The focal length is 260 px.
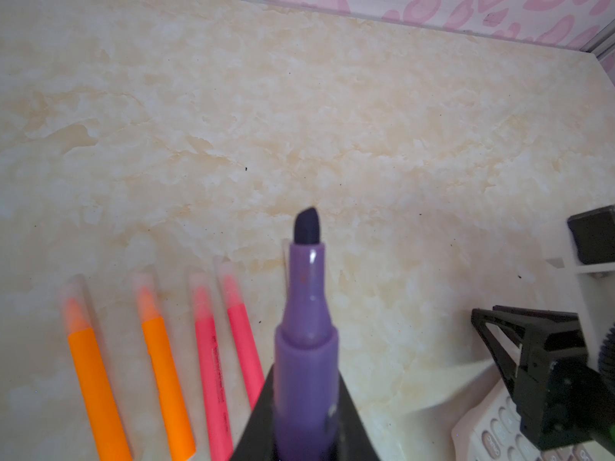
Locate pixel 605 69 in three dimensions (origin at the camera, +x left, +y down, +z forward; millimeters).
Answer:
(-603, -305, 536)

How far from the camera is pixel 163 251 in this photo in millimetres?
225

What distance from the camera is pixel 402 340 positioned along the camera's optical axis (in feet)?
0.806

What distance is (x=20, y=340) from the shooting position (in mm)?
183

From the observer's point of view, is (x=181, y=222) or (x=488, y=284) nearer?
(x=181, y=222)

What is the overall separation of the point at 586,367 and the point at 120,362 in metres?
0.315

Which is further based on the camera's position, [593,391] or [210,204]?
[210,204]

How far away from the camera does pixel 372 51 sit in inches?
14.84

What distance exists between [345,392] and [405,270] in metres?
0.220

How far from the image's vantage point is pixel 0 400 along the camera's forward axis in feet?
0.558

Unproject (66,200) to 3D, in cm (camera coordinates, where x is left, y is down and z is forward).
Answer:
(21.1, -2.5, 22.1)

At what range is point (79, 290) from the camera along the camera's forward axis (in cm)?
20.0

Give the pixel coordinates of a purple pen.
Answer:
(305, 319)

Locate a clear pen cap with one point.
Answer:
(73,293)

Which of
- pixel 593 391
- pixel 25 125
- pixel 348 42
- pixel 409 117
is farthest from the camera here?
pixel 348 42

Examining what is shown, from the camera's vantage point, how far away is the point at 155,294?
212mm

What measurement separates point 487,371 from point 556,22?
61.9 cm

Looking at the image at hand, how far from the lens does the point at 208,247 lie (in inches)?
9.24

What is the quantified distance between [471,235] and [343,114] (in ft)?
0.672
